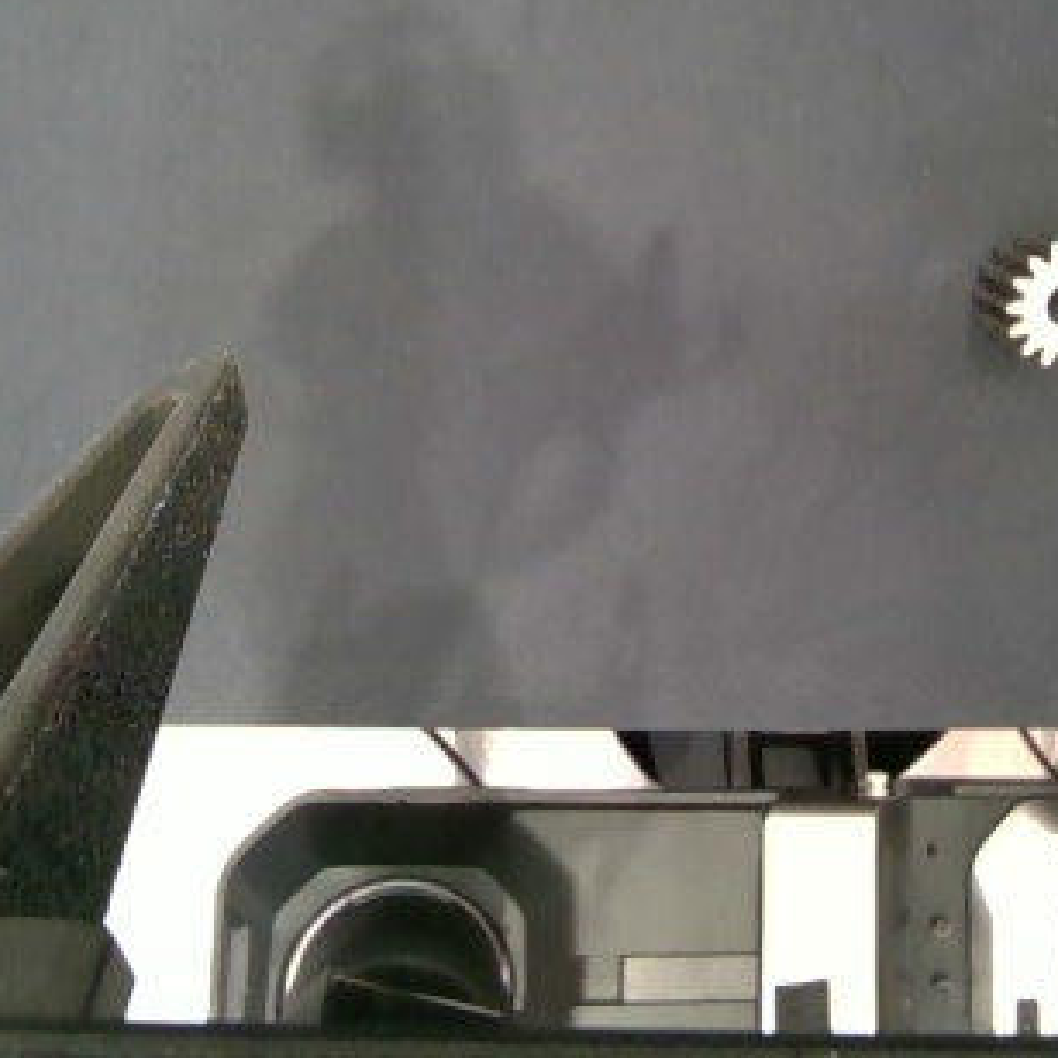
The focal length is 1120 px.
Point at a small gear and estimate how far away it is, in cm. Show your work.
Pixel: (1052, 284)
Endpoints: (1049, 244), (1056, 364)
Apparent size = sqrt((1056 - 1049)^2 + (364 - 244)^2) = 120 px
Actual size: about 4.0 cm
Depth = focal length * actual size / apparent size = 1120 * 4.0 / 120 = 37.3 cm
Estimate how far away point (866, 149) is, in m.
0.360
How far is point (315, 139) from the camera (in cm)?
34.3
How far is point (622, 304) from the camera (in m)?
0.369
